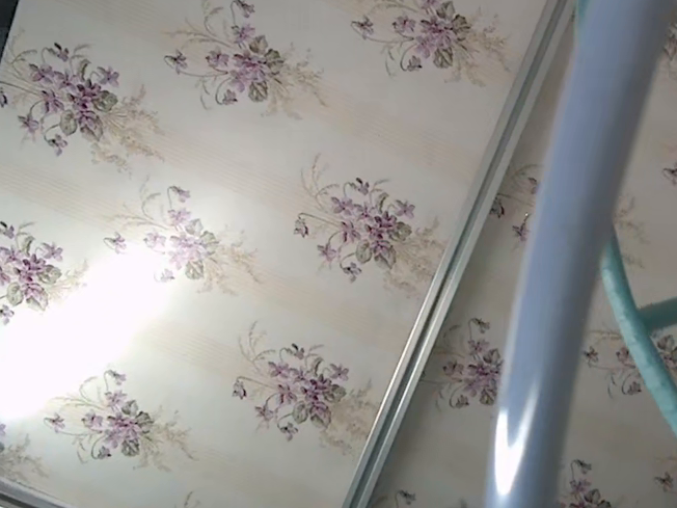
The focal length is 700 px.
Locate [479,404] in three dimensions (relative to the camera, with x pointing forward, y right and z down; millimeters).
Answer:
(871, 180, 169)

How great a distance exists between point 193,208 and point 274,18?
0.231 m

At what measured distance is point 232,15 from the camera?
0.793m

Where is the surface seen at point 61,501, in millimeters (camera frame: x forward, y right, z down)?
(1031, -329, 280)

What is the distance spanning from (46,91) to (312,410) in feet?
1.528

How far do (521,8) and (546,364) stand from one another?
729 millimetres

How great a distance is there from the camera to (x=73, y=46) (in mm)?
844

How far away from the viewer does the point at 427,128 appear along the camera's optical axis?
0.784 meters

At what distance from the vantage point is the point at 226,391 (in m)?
0.941

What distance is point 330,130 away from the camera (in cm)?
81.1

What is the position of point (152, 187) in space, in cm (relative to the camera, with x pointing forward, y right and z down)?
(87.7, -20.4, -7.8)

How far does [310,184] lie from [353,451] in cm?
32.2

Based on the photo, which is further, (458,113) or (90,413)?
(90,413)

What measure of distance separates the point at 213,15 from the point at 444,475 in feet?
1.913

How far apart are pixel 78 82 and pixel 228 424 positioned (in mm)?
421

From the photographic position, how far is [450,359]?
2.829ft

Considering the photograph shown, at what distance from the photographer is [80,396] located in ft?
3.212

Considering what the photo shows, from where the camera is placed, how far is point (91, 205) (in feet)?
2.946

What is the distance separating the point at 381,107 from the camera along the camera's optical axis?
0.789 m
